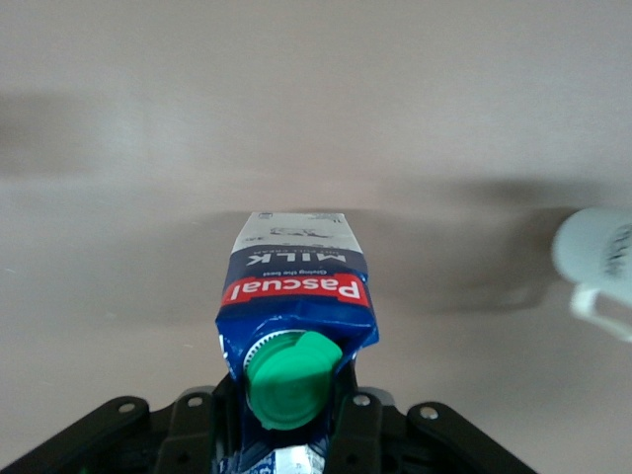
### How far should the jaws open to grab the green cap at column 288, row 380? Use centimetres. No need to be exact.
about 3 centimetres

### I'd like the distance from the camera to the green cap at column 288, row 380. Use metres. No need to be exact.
about 0.12 metres

